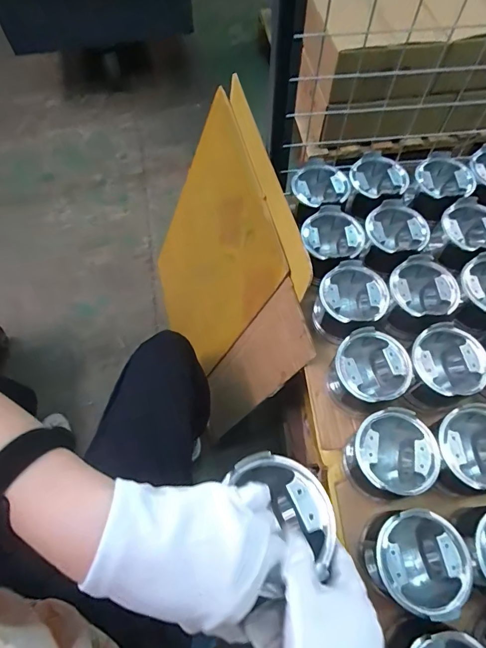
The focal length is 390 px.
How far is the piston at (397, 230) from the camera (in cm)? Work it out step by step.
Endpoints: (364, 227), (429, 227)
Physical size ≈ 10.5 cm
Apparent size = 429 - 364 = 65 px
Distance = focal length × physical size / apparent size = 390 × 10.5 / 65 = 63.0 cm
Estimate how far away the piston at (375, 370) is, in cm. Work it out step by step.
Endpoints: (328, 374), (413, 374)
Physical size ≈ 12.3 cm
Apparent size = 413 - 328 = 85 px
Distance = focal length × physical size / apparent size = 390 × 12.3 / 85 = 56.4 cm
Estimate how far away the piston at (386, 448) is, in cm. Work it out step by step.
Endpoints: (343, 454), (440, 454)
Physical size ≈ 12.5 cm
Apparent size = 440 - 343 = 97 px
Distance = focal length × physical size / apparent size = 390 × 12.5 / 97 = 50.3 cm
